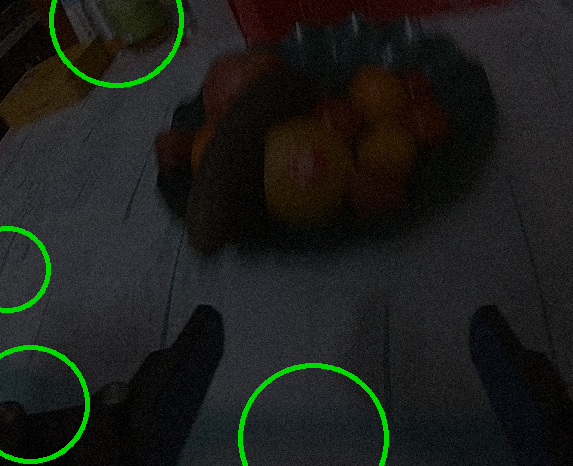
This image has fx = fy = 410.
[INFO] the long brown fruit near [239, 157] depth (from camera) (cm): 21.4
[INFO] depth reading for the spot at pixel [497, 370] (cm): 8.6
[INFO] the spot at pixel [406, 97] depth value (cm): 23.7
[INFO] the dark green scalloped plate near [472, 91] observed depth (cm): 24.1
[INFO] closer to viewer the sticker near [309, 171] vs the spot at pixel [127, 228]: sticker near [309, 171]
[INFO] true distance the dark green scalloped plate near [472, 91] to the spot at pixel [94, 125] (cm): 39.4
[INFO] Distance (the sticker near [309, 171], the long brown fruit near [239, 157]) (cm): 4.0
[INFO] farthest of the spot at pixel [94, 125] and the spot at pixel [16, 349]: spot at pixel [94, 125]
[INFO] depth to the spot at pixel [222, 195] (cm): 20.9
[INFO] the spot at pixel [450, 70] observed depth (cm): 26.5
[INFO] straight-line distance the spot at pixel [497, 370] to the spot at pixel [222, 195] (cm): 15.8
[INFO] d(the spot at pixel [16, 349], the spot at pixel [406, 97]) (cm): 34.7
